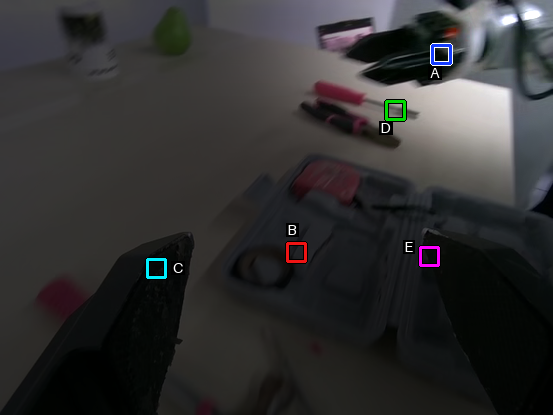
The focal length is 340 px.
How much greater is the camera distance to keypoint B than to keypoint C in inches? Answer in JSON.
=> {"answer_in": 7.8}
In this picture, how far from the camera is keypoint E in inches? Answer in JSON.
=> {"answer_in": 4.1}
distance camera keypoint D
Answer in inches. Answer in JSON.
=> {"answer_in": 21.2}
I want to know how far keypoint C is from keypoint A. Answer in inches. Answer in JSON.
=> {"answer_in": 13.5}
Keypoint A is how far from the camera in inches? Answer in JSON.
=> {"answer_in": 12.6}
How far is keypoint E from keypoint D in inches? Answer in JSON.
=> {"answer_in": 19.1}
